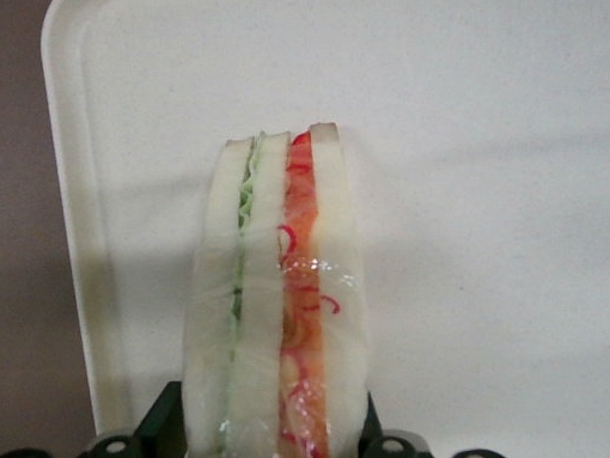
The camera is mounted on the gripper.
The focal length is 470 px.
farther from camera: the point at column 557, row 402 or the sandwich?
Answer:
point at column 557, row 402
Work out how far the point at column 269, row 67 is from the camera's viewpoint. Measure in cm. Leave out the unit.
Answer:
19.7
